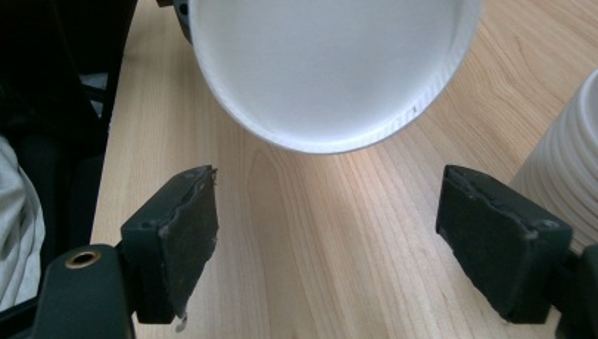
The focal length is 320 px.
- In this photo, does the spot at (311,108) lie less than 20 cm from the point the shot was taken from? (yes/no)
- Yes
- Find the depth of the spot at (398,89). A rough figure will do.
- 11 cm
- Find the depth of the spot at (145,24). A rough figure will do.
- 37 cm
- What's the depth to the spot at (145,92)? A rough figure will do.
- 30 cm
- From the camera's point of view, how much farther is the spot at (81,128) than the spot at (240,263)? A rough figure will do.
- 17 cm
